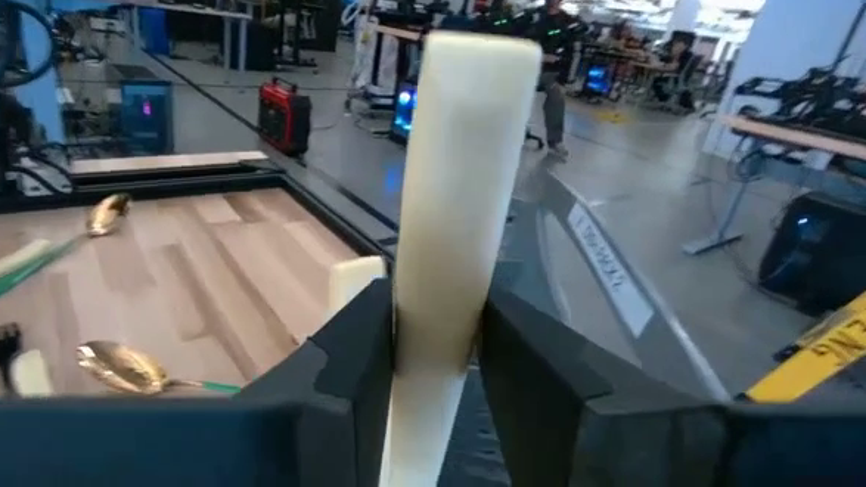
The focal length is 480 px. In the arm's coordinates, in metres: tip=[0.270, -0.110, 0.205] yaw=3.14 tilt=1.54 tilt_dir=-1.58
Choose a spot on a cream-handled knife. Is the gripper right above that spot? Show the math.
Cream-handled knife: at (452, 207)
Spot straight below the gripper: below the image
Error right in the image ≈ -0.004 m
Error up in the image ≈ -0.019 m (measured parallel to the ground, though from here the point appears above the landing spot)
Image right, in the arm's axes = (cos(yaw), sin(yaw)) = (cos(3.14), sin(3.14)) = (-1.000, 0.002)
Image up, in the arm's axes = (-sin(yaw), cos(yaw)) = (-0.002, -1.000)
Move = error right * image right + error up * image up = -0.004 * (-1.000, 0.002) + (-0.019) * (-0.002, -1.000) = (0.004, 0.019) m
New position = tip + move = (0.270, -0.110) + (0.004, 0.019) = (0.274, -0.091) m
Distance to move = sqrt(0.004^2 + 0.019^2) = 0.019 m
Lined up (within 0.02 m)? 0.019 < 0.02, so yes
